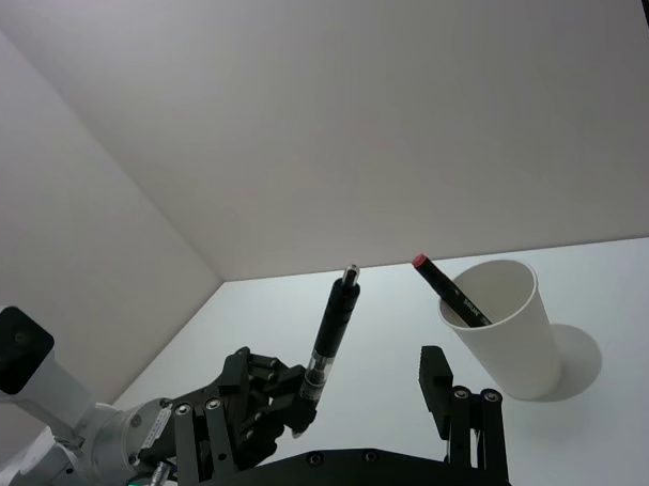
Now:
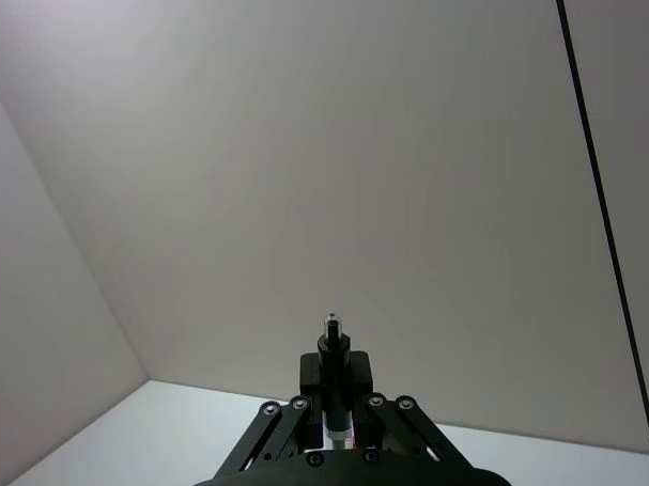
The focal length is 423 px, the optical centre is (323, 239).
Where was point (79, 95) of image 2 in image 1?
[89, 20]
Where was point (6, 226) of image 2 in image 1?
[64, 169]
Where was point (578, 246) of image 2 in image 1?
[611, 40]
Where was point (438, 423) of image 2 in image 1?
[491, 256]
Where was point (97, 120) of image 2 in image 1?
[113, 42]
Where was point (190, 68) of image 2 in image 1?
out of view
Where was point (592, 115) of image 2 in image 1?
out of view
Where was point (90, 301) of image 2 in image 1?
[154, 223]
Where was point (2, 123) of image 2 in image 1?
[26, 70]
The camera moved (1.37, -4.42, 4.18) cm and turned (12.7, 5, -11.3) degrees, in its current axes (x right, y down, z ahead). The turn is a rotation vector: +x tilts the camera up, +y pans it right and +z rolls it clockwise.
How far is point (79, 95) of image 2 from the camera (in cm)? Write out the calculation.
In image 1: (89, 20)
Lens distortion: small
With the camera's turn undone = (89, 20) rotated by (-12.7, -5, 11.3) degrees = (101, 79)
Shift in x = 101 − 79 = 22 px
Pixels from centre = 101 − 323 = -222 px
Depth = (focal length × move right − pixels from centre × move ahead) ÷ shift = (423 × 1.37 − (-222) × 4.18) ÷ 22 = (579.51 − (-927.96)) ÷ 22 = 1507.47 ÷ 22 = 68.5 cm
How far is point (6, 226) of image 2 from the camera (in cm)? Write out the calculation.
In image 1: (64, 169)
Lens distortion: small
With the camera's turn undone = (64, 169) rotated by (-12.7, -5, 11.3) degrees = (29, 207)
Shift in x = 29 − 6 = 23 px
Pixels from centre = 29 − 323 = -294 px
Depth = (focal length × move right − pixels from centre × move ahead) ÷ shift = (423 × 1.37 − (-294) × 4.18) ÷ 23 = (579.51 − (-1228.92)) ÷ 23 = 1808.43 ÷ 23 = 78.6 cm
